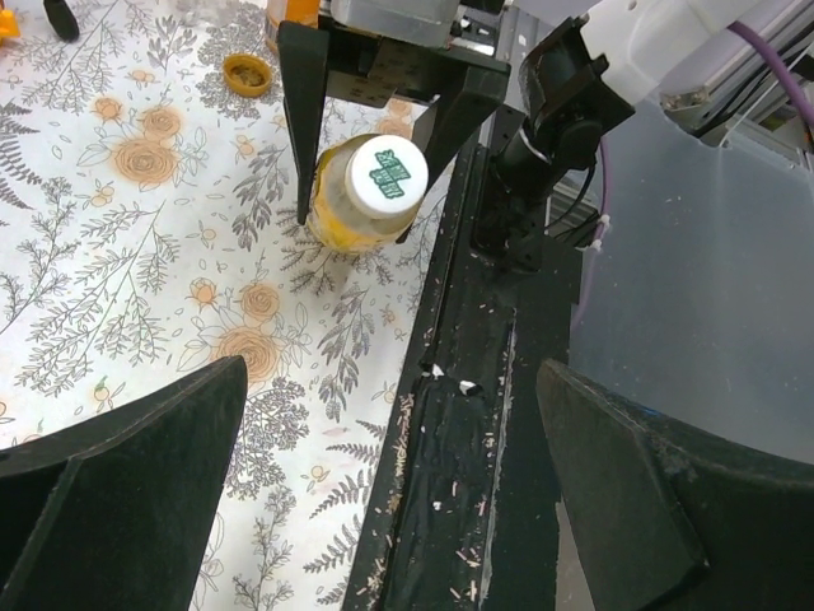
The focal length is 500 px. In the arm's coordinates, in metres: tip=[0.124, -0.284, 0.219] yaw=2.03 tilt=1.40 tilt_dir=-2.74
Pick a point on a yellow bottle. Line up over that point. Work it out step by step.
Yellow bottle: at (372, 177)
Spot straight below the gripper: (291, 483)
Gap right in the image ≈ -0.008 m (as if seen from straight overhead; perspective puts the point's pixel right of the landing spot)
Gap up in the image ≈ 0.074 m
Image right, in the arm's axes = (cos(yaw), sin(yaw)) = (cos(2.03), sin(2.03)) = (-0.443, 0.896)
Image up, in the arm's axes = (-sin(yaw), cos(yaw)) = (-0.896, -0.443)
Move = gap right · image right + gap up · image up = -0.008 · (-0.443, 0.896) + 0.074 · (-0.896, -0.443) = (-0.063, -0.040) m
New position = tip + move = (0.124, -0.284) + (-0.063, -0.040) = (0.061, -0.324) m
Length of the move = √((-0.063)² + (-0.040)²) = 0.075 m
Already lined up (within 0.02 m)? 0.075 ≥ 0.02, so no
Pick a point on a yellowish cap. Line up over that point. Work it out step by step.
Yellowish cap: at (247, 75)
Spot straight below the gripper: (291, 483)
Gap right in the image ≈ -0.078 m
Gap up in the image ≈ 0.340 m
Image right, in the arm's axes = (cos(yaw), sin(yaw)) = (cos(2.03), sin(2.03)) = (-0.443, 0.896)
Image up, in the arm's axes = (-sin(yaw), cos(yaw)) = (-0.896, -0.443)
Move = gap right · image right + gap up · image up = -0.078 · (-0.443, 0.896) + 0.340 · (-0.896, -0.443) = (-0.270, -0.221) m
New position = tip + move = (0.124, -0.284) + (-0.270, -0.221) = (-0.146, -0.505) m
Length of the move = √((-0.270)² + (-0.221)²) = 0.349 m
Already lined up (within 0.02 m)? 0.349 ≥ 0.02, so no
